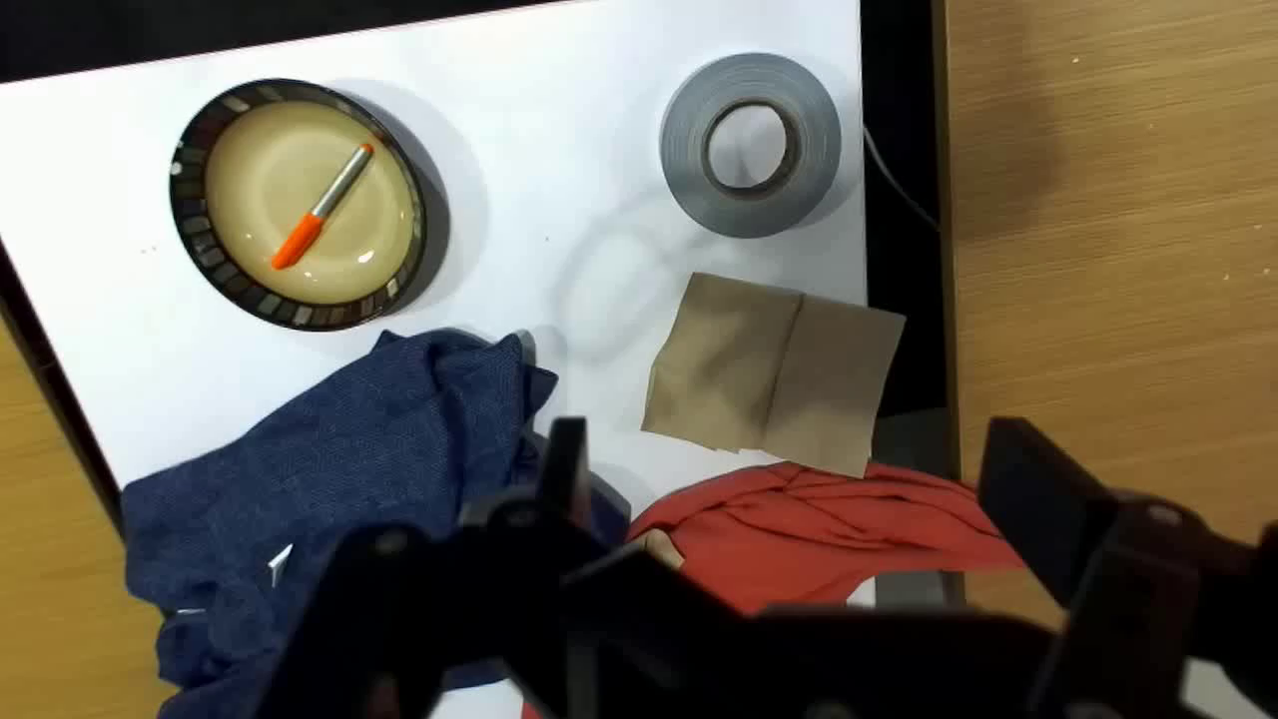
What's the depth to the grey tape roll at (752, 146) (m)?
0.648 meters

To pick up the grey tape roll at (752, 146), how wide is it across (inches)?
6.2 inches

